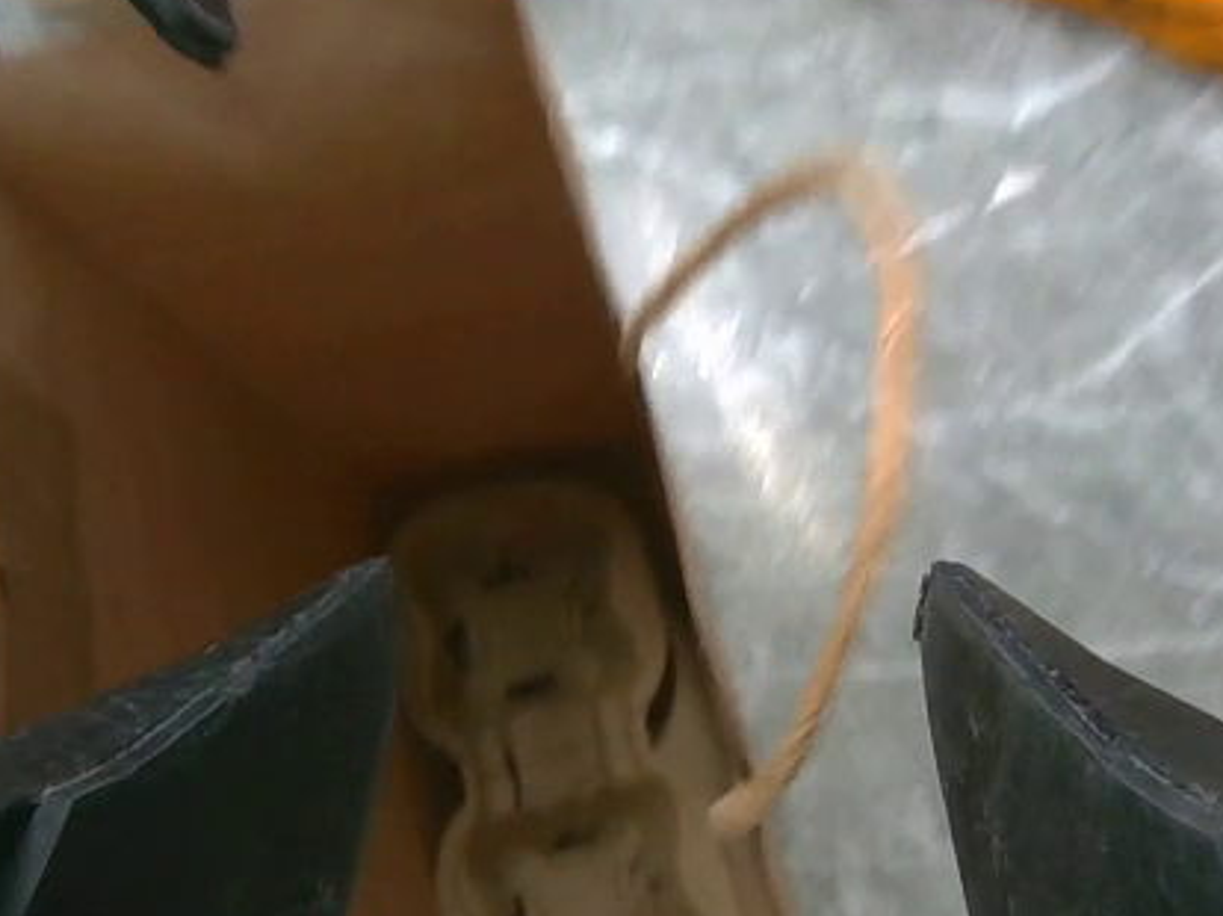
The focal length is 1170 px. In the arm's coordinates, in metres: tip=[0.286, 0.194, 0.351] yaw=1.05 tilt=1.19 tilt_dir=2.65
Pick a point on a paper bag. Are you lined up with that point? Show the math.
Paper bag: at (252, 305)
Where the gripper would land, going straight down: (766, 745)
Error right in the picture ≈ -0.128 m
Error up in the picture ≈ 0.102 m
Picture right, in the arm's axes = (cos(yaw), sin(yaw)) = (cos(1.05), sin(1.05)) = (0.498, 0.867)
Picture up, in the arm's axes = (-sin(yaw), cos(yaw)) = (-0.867, 0.498)
Move = error right × picture right + error up × picture up = -0.128 × (0.498, 0.867) + 0.102 × (-0.867, 0.498) = (-0.152, -0.060) m
Target = tip + move = (0.286, 0.194) + (-0.152, -0.060) = (0.134, 0.134) m
Length of the move = √((-0.152)² + (-0.060)²) = 0.163 m
Lined up (within 0.02 m)? 0.163 ≥ 0.02, so no
